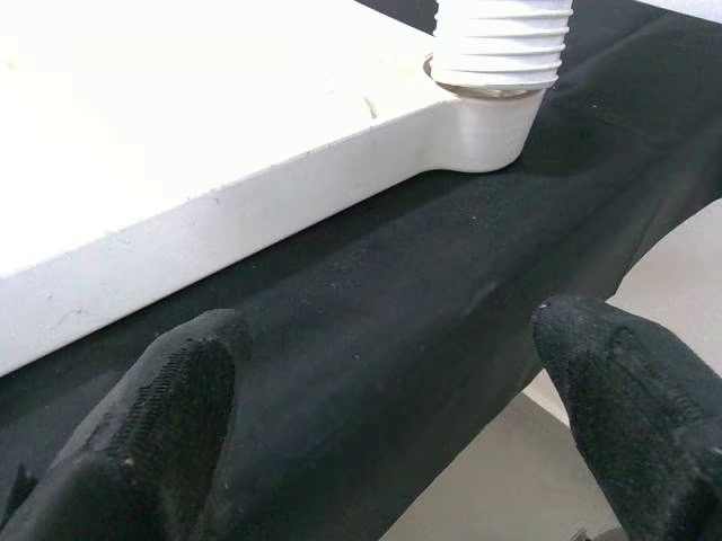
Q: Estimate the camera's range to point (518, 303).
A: Approximately 17.6 cm
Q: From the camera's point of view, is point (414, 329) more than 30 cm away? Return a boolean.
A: False
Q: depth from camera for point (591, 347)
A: Approximately 7.9 cm
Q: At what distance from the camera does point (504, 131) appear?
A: Approximately 20.5 cm
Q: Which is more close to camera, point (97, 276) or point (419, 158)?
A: Point (97, 276)
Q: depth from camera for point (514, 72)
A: Approximately 18.0 cm
